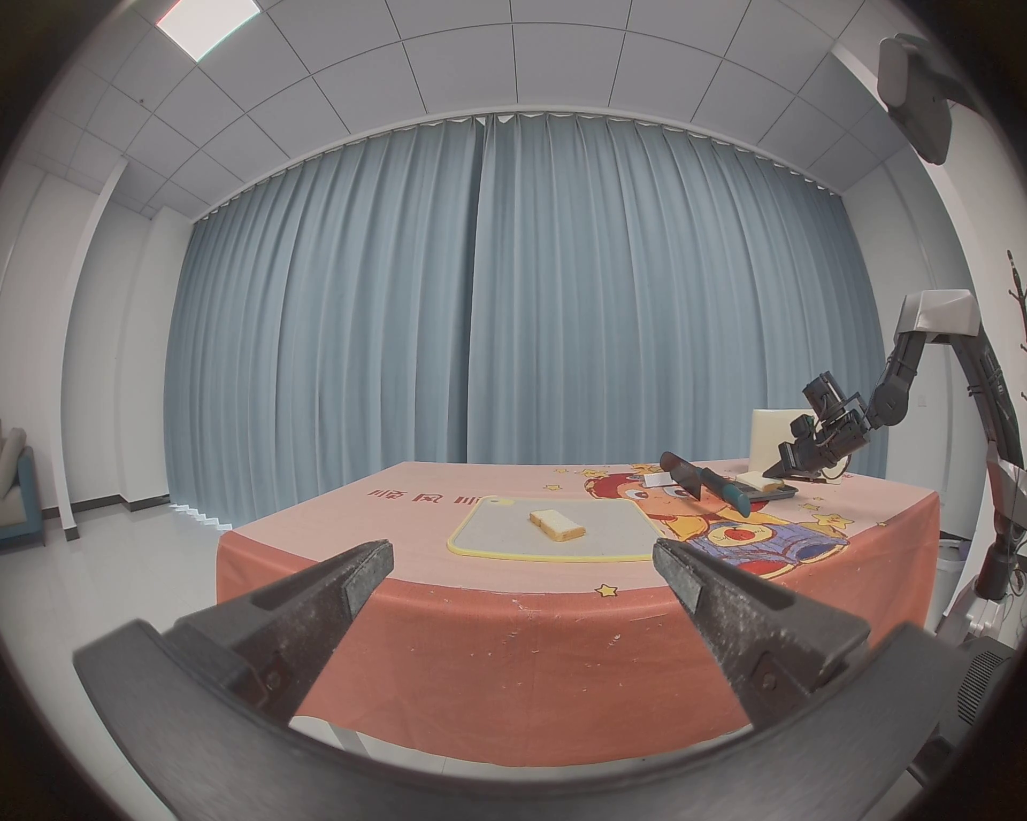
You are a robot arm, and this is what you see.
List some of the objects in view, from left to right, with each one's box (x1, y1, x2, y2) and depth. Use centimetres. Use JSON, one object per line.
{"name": "blue curtain", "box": [165, 115, 884, 525], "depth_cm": 127.3}
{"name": "gray cutting board", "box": [448, 496, 663, 562], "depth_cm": 35.7}
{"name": "bread slice", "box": [530, 509, 586, 542], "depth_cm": 32.2}
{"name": "knife", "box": [660, 451, 751, 518], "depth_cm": 43.0}

